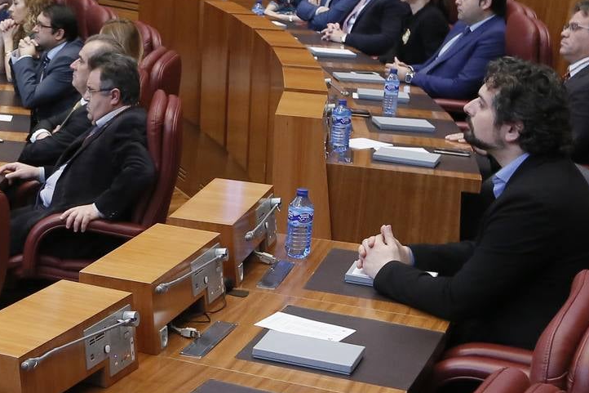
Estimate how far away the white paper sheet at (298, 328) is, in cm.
295.3
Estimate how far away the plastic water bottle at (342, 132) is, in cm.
437.9
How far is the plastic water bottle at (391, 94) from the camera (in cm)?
528.1
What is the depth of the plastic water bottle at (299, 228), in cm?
354.3
